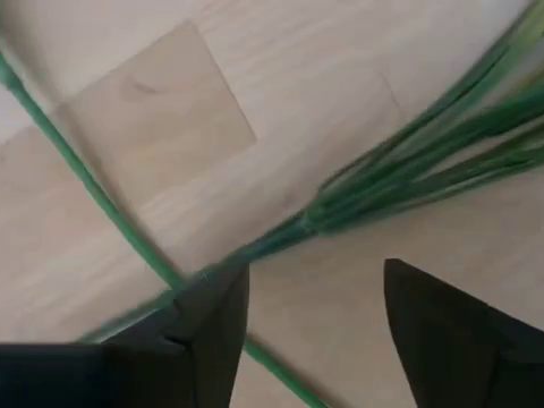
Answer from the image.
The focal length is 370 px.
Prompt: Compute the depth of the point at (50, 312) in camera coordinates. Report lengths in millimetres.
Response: I'd estimate 151 mm.

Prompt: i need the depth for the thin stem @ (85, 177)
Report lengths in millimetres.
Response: Close to 140 mm.

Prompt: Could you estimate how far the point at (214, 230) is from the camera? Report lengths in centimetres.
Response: It's 13.5 cm away.

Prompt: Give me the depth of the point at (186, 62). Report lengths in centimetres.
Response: Close to 12.8 cm.

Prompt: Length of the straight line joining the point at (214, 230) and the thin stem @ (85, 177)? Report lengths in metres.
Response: Straight line: 0.053 m.

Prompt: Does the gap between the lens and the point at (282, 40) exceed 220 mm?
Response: nope

